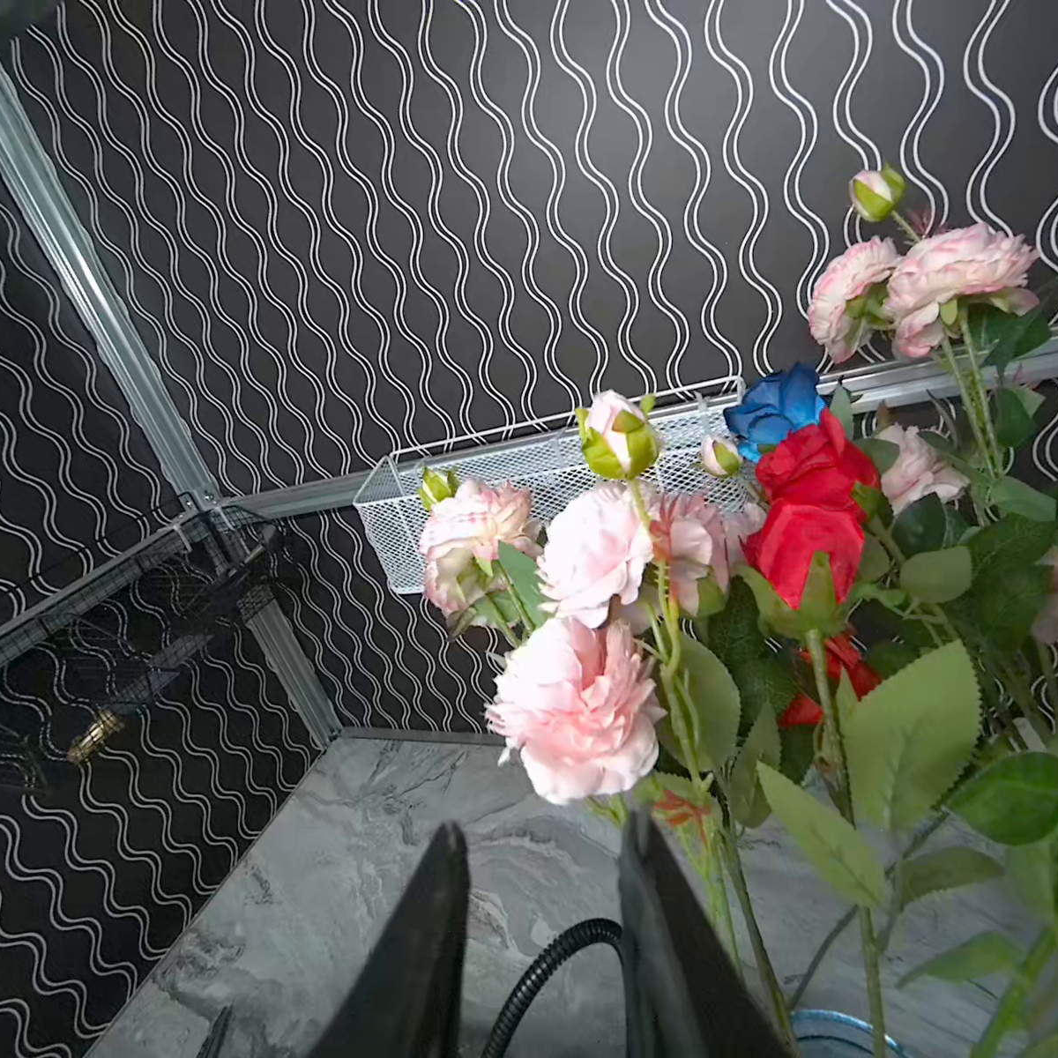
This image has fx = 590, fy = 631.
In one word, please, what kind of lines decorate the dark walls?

Wavy

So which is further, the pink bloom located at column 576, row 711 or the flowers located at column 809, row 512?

the flowers

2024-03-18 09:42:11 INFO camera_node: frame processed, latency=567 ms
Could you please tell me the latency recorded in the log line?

The recorded latency is 567 ms.

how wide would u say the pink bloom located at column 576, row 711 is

2.6 inches

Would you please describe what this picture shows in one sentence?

Pink, red and blue flowers with green leaves stand in front of a dark gripper, with a marbled grey surface, a white mesh basket and black patterned walls behind them.

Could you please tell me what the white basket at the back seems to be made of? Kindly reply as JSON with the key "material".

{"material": "metal mesh"}

